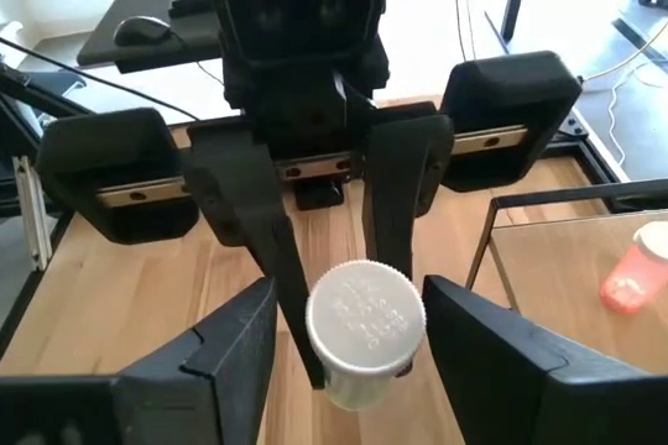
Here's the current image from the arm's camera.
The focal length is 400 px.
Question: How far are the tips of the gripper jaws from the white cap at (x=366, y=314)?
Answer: about 23 millimetres

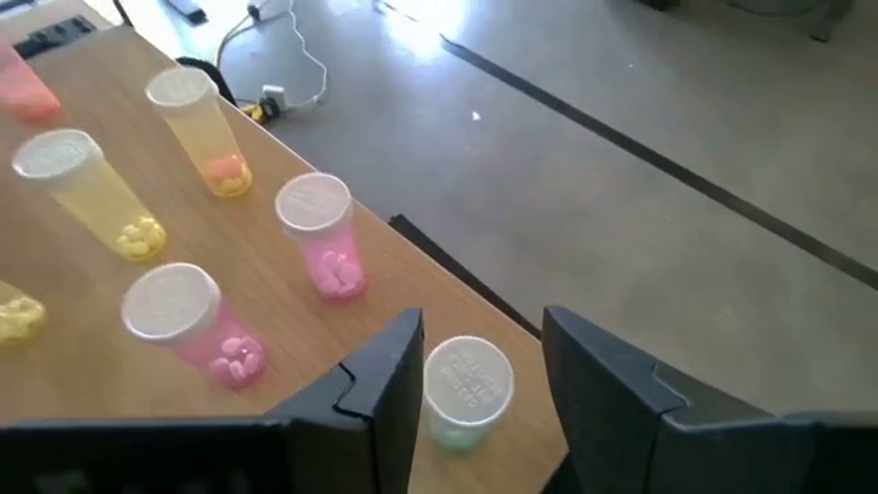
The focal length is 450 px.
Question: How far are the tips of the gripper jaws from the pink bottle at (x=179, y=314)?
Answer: about 96 millimetres

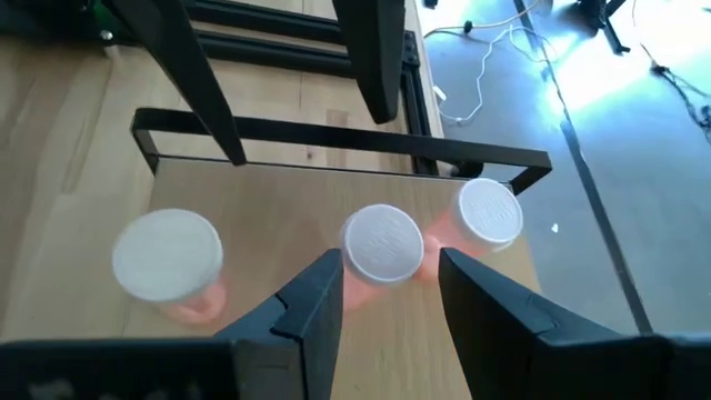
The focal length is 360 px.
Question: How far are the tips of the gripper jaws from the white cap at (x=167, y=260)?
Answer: about 64 millimetres

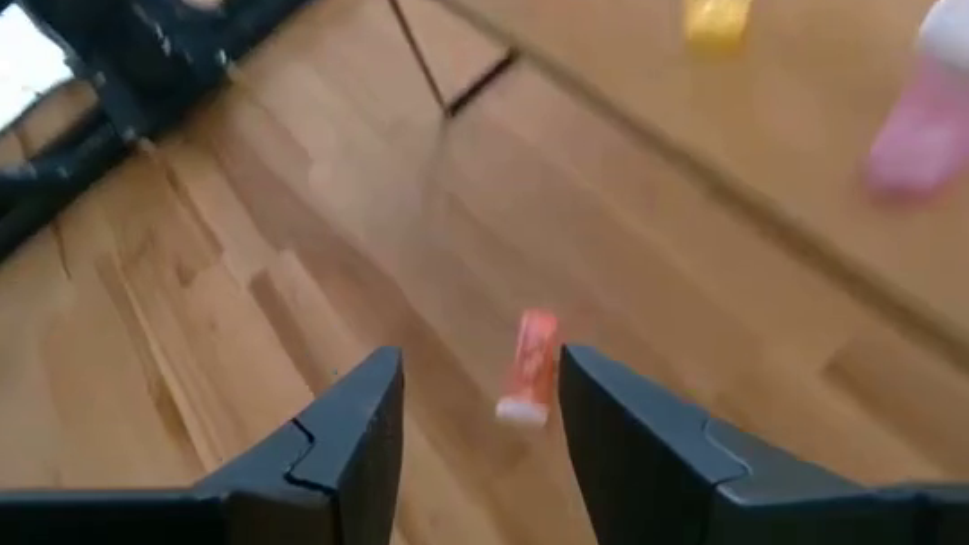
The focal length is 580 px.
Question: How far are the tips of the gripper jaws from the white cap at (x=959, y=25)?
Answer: about 130 millimetres

